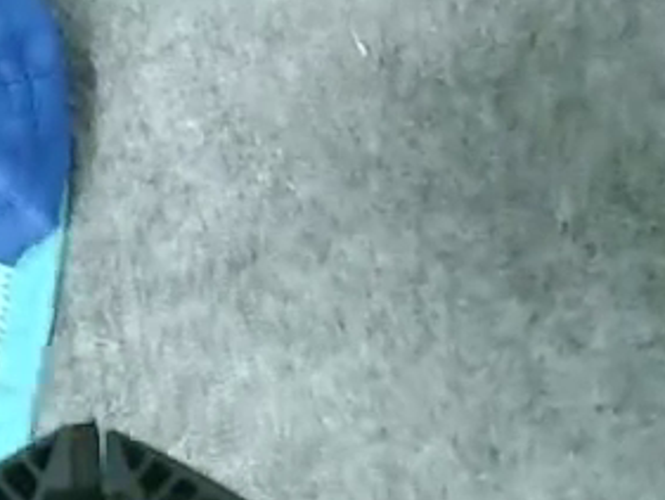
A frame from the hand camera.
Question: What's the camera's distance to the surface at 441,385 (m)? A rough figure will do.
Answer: It's about 0.18 metres away.

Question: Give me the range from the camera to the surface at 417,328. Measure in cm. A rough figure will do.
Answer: Roughly 18 centimetres.

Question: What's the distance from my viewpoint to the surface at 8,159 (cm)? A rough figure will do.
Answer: I'd estimate 16 centimetres.

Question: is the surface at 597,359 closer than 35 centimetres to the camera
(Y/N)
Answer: Y.

